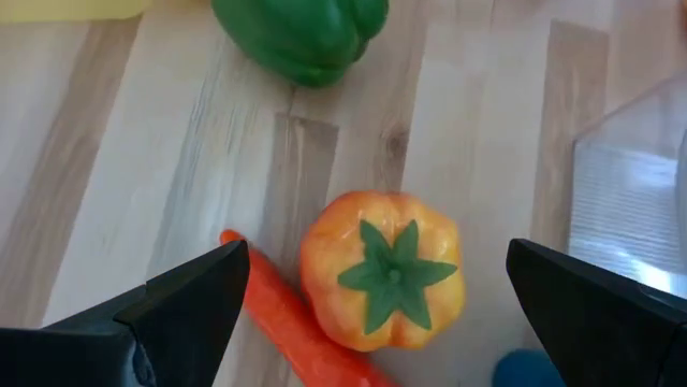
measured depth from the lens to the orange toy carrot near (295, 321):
17 cm.
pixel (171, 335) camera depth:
7 cm.
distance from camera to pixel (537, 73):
24 cm.
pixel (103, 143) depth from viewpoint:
20 cm.
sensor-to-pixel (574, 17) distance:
25 cm.
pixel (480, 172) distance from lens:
22 cm.
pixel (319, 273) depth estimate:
15 cm.
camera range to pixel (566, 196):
23 cm.
